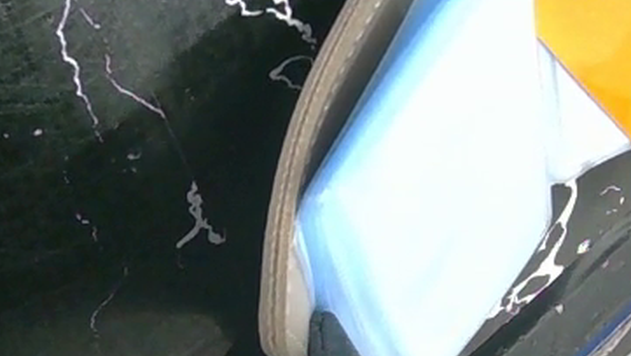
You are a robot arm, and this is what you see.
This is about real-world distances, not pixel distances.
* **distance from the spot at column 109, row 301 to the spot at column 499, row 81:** 8 cm
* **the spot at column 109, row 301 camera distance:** 12 cm
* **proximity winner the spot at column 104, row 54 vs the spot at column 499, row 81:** the spot at column 104, row 54
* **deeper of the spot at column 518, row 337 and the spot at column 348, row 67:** the spot at column 518, row 337
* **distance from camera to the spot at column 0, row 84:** 9 cm
